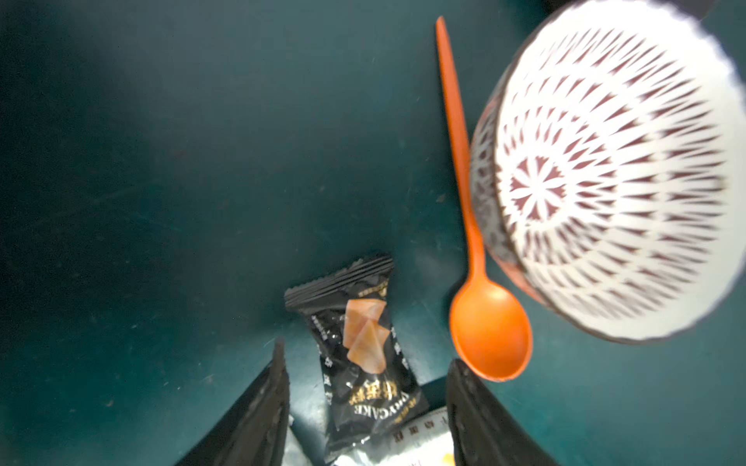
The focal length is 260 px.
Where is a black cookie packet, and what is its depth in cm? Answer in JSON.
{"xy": [363, 355], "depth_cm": 12.1}
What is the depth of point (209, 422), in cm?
12.0
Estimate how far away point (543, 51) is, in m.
0.099
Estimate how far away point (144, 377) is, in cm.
11.7
